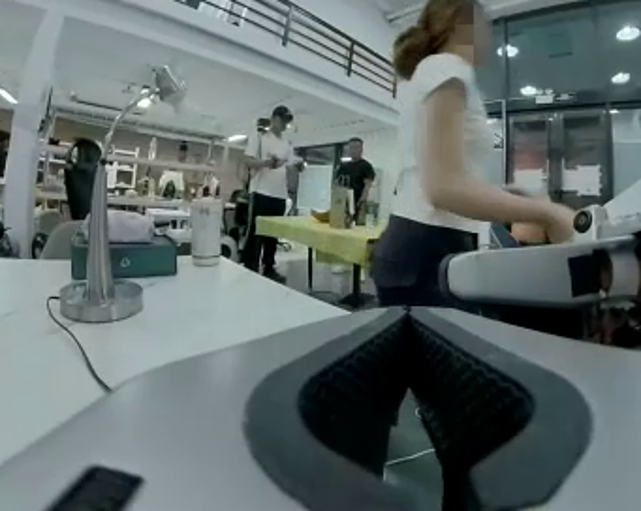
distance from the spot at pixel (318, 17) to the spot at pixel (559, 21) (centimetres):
406
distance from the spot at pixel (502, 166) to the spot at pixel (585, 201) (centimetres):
144
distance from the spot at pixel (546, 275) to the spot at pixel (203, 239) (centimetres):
82
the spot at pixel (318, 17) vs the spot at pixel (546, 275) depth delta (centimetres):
330
